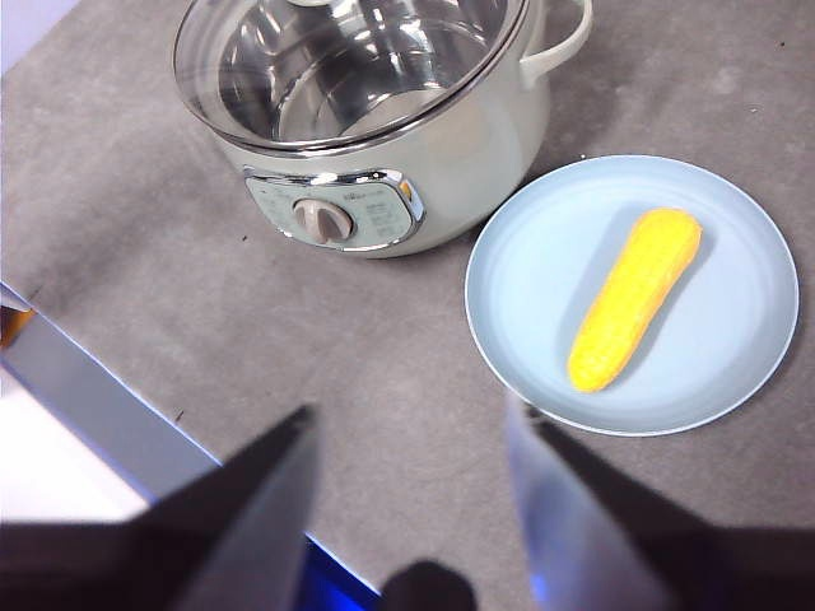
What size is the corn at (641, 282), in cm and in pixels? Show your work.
Real size ≈ 13.1 cm
Opposite edges: (583, 391), (680, 210)
Size in the image = sqrt((680 - 583)^2 + (391 - 210)^2) = 205 px
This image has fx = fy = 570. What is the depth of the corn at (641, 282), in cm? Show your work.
Distance = focal length * real size / size in the image = 570 * 13.1 / 205 = 36.4 cm
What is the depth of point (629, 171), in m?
0.41
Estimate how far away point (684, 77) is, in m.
0.46
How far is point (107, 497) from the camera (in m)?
0.43
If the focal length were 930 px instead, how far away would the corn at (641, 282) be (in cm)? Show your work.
Distance = focal length * real size / size in the image = 930 * 13.1 / 205 = 59.4 cm
